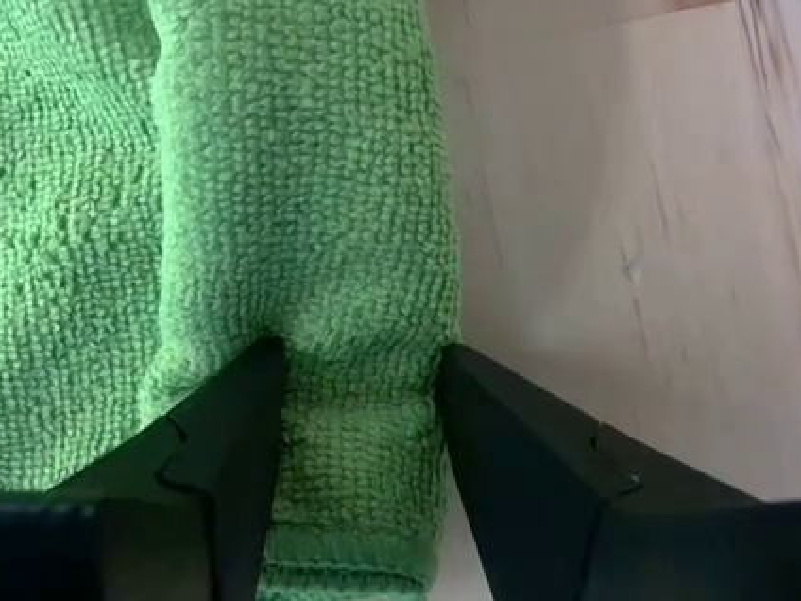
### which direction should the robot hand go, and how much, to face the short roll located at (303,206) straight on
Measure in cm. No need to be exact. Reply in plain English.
Needs 1 cm to the left and 3 cm up to point at the short roll located at (303,206).

